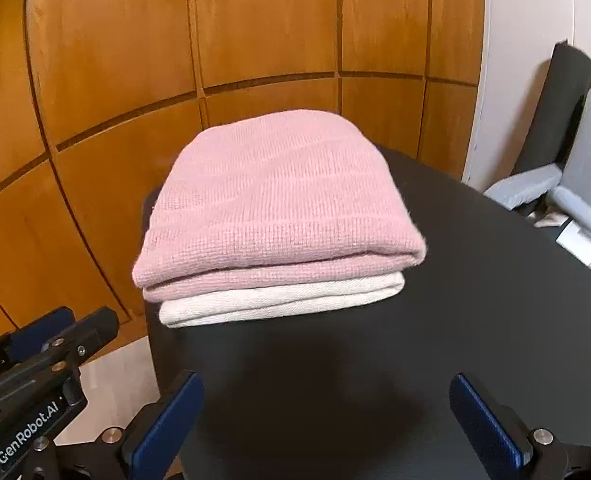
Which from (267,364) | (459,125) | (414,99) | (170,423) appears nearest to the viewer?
(170,423)

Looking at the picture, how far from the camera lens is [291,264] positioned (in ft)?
0.79

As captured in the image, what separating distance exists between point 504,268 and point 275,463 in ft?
1.08

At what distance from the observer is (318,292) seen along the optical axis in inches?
9.97

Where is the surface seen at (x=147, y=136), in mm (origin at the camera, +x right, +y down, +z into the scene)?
(-339, -244, 586)

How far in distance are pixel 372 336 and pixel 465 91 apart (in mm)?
1218

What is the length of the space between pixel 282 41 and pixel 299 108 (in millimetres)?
193

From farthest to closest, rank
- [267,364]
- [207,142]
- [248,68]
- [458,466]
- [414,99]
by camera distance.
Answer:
[414,99], [248,68], [207,142], [267,364], [458,466]

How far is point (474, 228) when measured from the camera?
0.36m

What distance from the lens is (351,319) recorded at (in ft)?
0.85

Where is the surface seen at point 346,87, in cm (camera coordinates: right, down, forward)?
(13.2, -44.4, 76.4)

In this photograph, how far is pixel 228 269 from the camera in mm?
241

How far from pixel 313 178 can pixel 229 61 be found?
51.4 centimetres

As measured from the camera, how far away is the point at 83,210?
22.58 inches

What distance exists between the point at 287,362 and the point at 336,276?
83 mm

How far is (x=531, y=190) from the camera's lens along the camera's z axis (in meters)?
0.52

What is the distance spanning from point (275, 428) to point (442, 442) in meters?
0.12

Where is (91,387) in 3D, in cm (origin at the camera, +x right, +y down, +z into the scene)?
(-67.9, 43.3, 69.5)

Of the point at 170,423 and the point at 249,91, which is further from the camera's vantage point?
the point at 249,91

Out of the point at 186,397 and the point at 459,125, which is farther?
the point at 459,125

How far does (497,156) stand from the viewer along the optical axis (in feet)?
3.48

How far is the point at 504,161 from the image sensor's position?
103.5 centimetres
